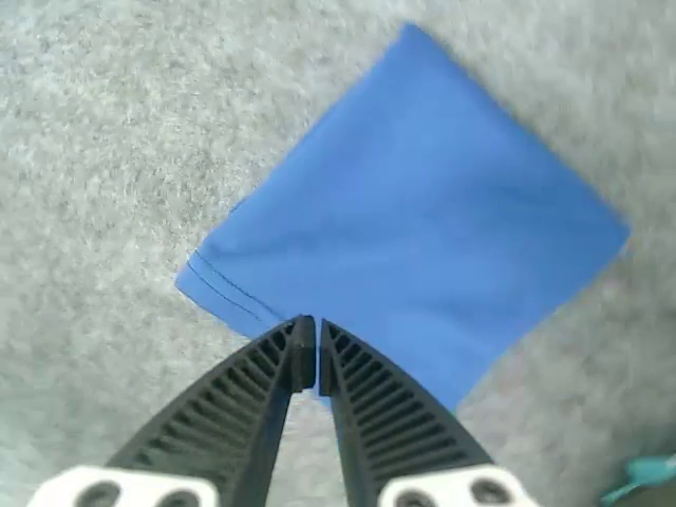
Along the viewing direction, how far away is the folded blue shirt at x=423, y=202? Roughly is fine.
24 centimetres

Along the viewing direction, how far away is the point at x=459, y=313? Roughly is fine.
24 centimetres

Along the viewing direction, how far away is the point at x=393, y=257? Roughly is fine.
25 centimetres

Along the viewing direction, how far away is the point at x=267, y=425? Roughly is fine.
10 centimetres

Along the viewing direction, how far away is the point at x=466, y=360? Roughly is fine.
25 centimetres

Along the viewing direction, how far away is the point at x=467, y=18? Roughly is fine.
23 centimetres

